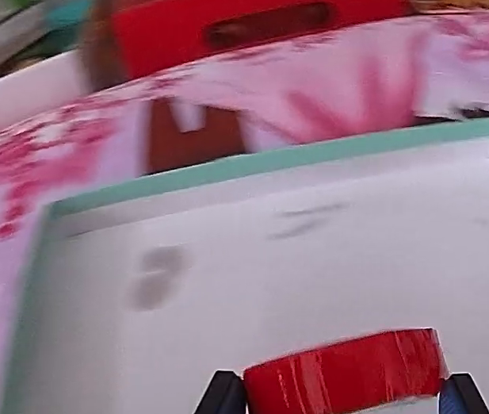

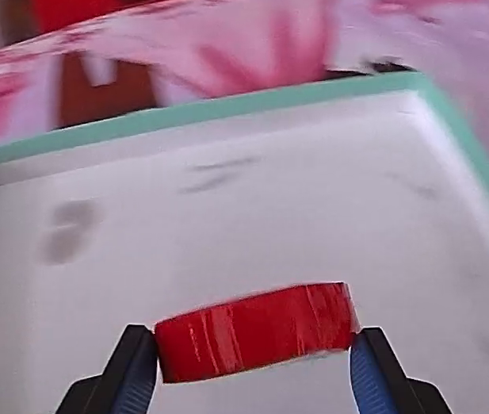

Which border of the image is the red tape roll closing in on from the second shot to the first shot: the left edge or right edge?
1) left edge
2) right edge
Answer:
2)
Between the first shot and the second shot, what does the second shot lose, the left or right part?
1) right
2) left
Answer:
2)
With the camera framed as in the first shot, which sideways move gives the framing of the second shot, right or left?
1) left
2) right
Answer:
2)
